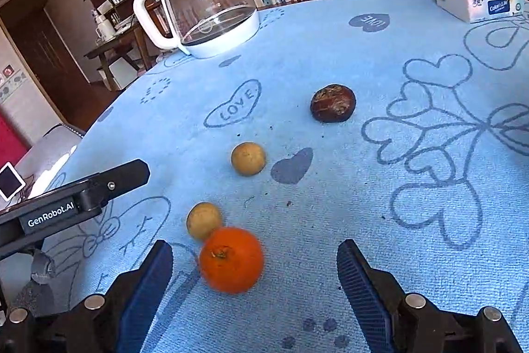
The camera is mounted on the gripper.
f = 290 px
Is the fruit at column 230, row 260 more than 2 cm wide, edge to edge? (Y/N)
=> Y
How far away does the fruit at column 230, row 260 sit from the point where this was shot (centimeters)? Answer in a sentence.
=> From where the picture was taken, the fruit at column 230, row 260 is about 14.9 cm away.
